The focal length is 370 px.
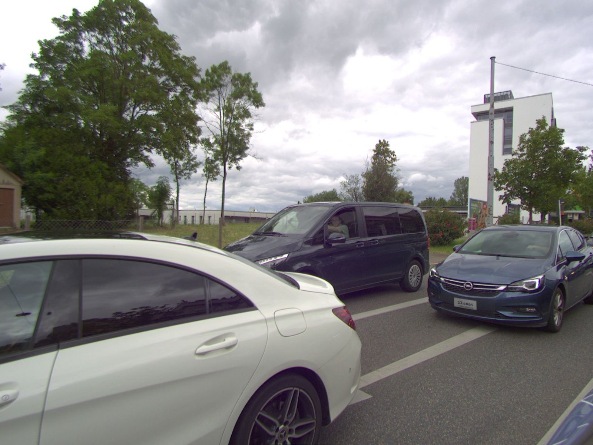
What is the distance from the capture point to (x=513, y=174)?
87.1 feet

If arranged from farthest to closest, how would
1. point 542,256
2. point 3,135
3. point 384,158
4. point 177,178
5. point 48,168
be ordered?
point 384,158 → point 177,178 → point 3,135 → point 48,168 → point 542,256

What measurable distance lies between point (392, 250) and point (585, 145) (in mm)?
26361

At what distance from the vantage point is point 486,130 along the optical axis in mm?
72498

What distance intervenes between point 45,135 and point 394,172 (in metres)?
55.1

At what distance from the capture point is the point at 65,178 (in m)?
20.4

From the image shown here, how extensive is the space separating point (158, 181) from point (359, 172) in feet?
129

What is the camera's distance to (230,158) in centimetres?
3191

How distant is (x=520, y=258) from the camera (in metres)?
5.36

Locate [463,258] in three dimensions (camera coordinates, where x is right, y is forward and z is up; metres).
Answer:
(2.64, 5.78, -0.54)

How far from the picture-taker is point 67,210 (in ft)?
69.8

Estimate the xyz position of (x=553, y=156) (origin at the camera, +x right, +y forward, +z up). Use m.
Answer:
(19.14, 27.30, 4.73)

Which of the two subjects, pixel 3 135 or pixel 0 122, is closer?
pixel 0 122

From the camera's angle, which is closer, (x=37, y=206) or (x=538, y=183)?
(x=37, y=206)

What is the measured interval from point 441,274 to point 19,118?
25318 mm

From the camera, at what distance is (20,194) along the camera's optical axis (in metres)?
19.8

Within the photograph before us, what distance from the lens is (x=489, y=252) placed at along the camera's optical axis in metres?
5.86

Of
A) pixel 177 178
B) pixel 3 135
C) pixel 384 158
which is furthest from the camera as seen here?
pixel 384 158

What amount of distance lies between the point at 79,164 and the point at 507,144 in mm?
74468

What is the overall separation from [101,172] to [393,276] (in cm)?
2483

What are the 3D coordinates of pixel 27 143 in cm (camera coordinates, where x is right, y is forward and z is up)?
(-1481, 2031, 417)

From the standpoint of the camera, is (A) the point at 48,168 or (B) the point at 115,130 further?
(B) the point at 115,130

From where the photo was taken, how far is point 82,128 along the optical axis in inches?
882
